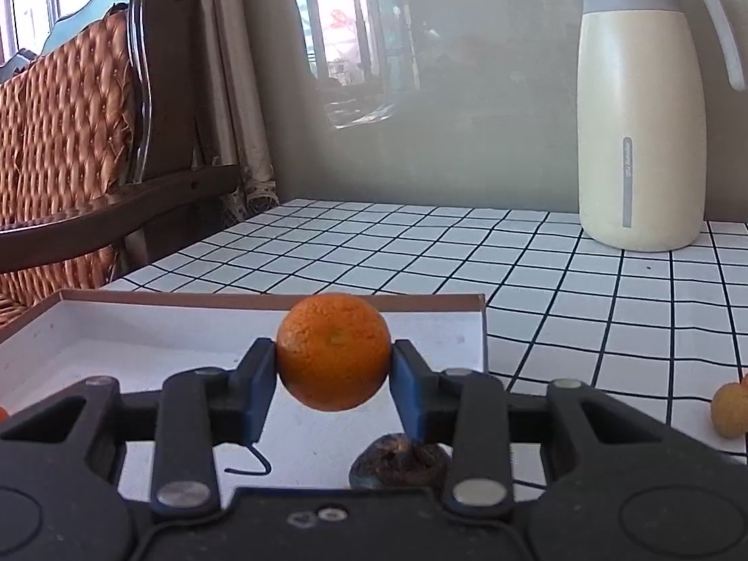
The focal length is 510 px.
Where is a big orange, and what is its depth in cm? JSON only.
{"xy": [332, 344], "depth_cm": 13.3}
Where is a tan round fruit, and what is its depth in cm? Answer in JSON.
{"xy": [733, 410], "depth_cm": 17.5}
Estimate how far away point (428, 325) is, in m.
0.294
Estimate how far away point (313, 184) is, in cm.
79.3
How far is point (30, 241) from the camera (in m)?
0.490
